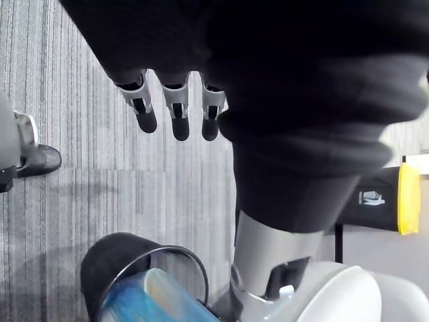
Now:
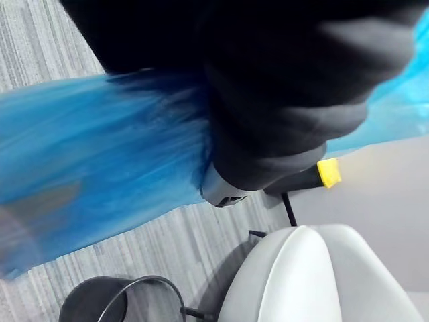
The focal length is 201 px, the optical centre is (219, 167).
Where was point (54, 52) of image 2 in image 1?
hidden
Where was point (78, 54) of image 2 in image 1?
hidden
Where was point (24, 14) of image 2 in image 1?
out of view
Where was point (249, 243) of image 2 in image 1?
hidden
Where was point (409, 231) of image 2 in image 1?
out of view
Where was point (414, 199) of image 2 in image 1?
out of view
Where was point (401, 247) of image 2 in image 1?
out of view
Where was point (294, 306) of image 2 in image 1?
out of view
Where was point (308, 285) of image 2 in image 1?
out of view
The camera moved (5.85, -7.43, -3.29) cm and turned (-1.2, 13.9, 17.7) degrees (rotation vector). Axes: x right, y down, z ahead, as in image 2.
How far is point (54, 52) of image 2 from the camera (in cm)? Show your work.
Match in image 1: hidden, so can't triangulate
Estimated depth: about 57.0 cm
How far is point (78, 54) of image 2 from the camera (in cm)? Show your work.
Match in image 1: hidden, so can't triangulate
Estimated depth: about 62.0 cm
